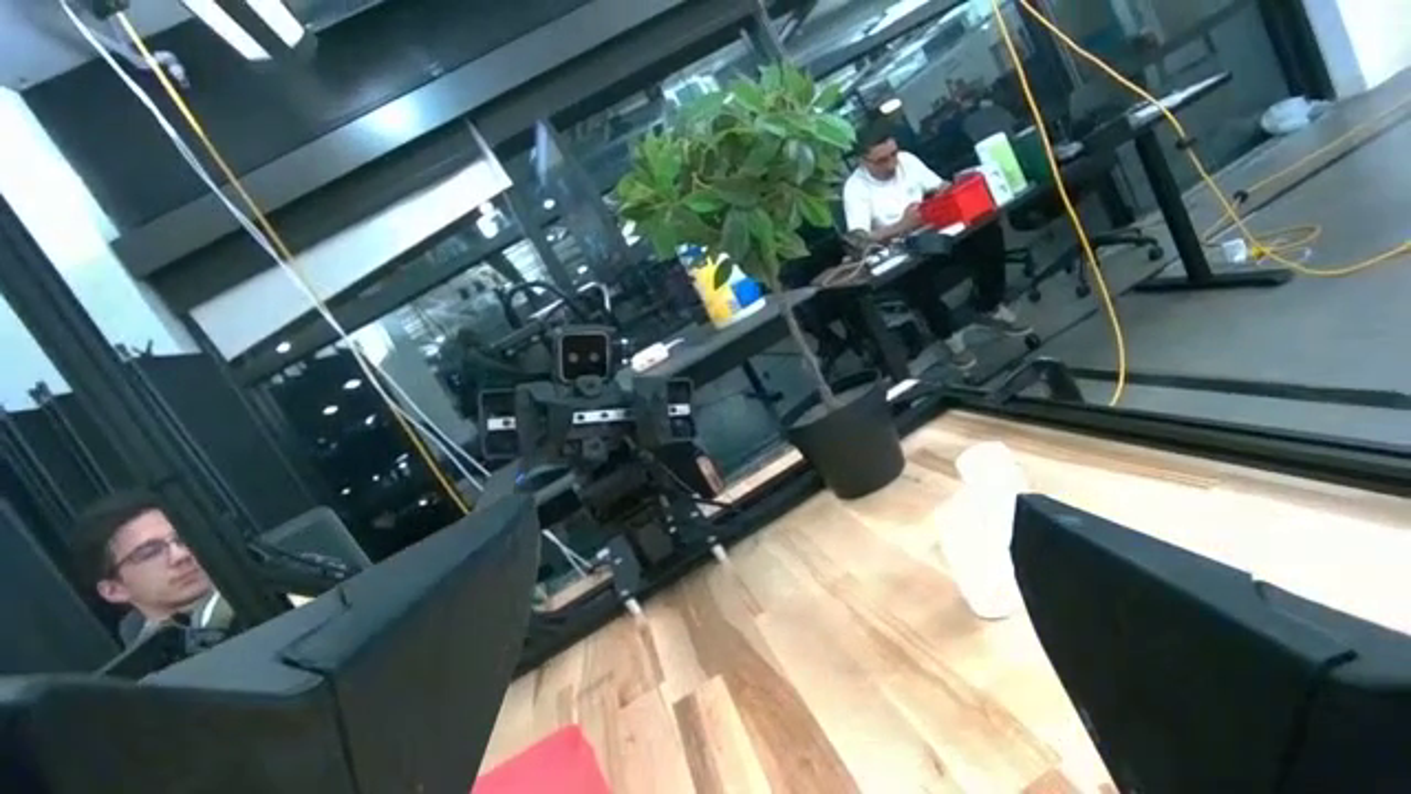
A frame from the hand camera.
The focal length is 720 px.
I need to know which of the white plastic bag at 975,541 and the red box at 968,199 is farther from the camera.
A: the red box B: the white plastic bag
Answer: A: the red box
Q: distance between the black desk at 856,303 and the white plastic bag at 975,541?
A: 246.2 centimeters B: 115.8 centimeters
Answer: A: 246.2 centimeters
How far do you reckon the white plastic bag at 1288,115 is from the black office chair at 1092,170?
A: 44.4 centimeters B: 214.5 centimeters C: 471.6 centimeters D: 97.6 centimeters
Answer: B: 214.5 centimeters
